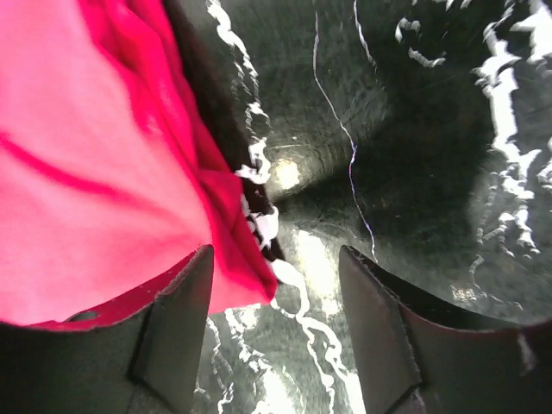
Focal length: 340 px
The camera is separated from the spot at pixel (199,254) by 131 mm.
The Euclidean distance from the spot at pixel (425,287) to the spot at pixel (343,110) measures 90 mm.
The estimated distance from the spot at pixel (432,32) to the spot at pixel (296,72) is 57 mm.
